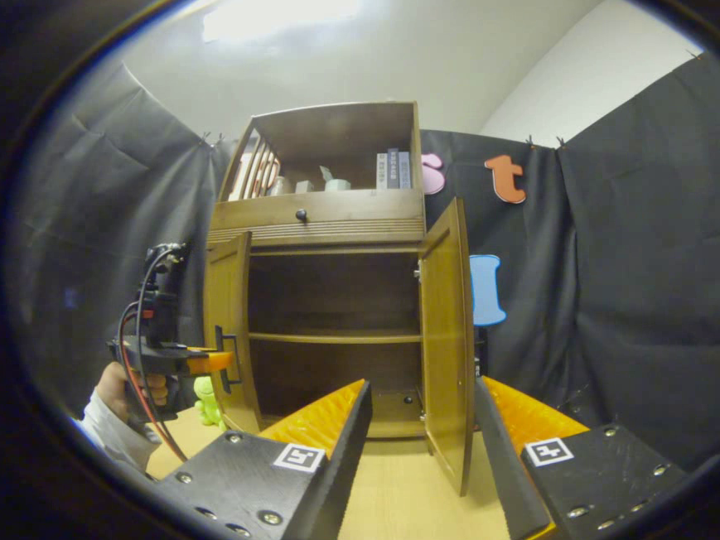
What's the 3D distance the cabinet at pixel 335,207 to the spot at pixel 293,296? Measure in cm. Answer in a sentence.
As the crow flies, the cabinet at pixel 335,207 to the spot at pixel 293,296 is 42.7 cm.
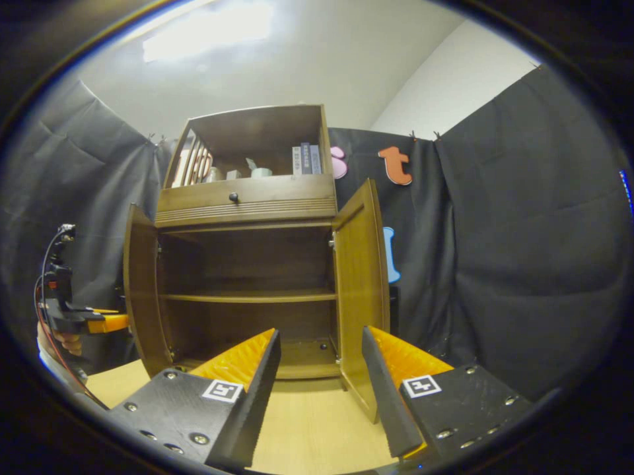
What's the 3D distance the spot at pixel 262,154 to the spot at pixel 188,273? Measure in cm. Answer in a sentence.
As the crow flies, the spot at pixel 262,154 to the spot at pixel 188,273 is 70.7 cm.
